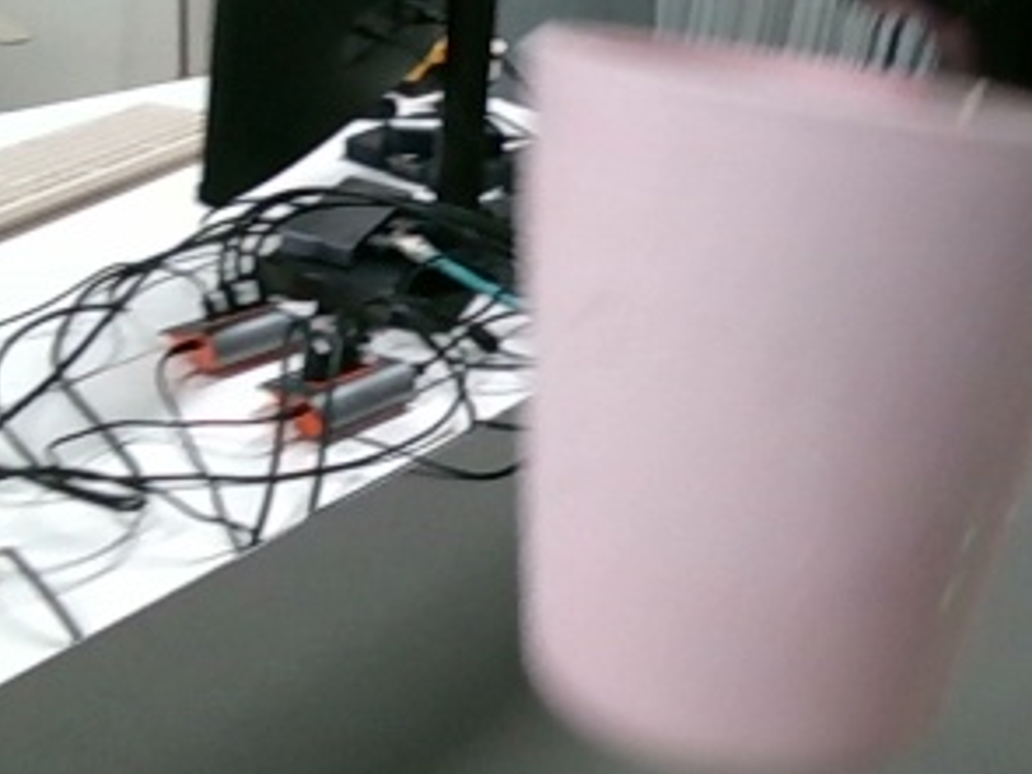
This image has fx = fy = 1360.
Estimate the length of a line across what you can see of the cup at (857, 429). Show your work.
Real size ≈ 6.6 cm
Endpoints: (538, 384), (1030, 454)
Size in the image = √((1030 − 538)² + (454 − 384)²) = 497 px
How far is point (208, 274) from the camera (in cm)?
110.2
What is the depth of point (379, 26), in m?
1.06
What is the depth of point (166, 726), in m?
0.67
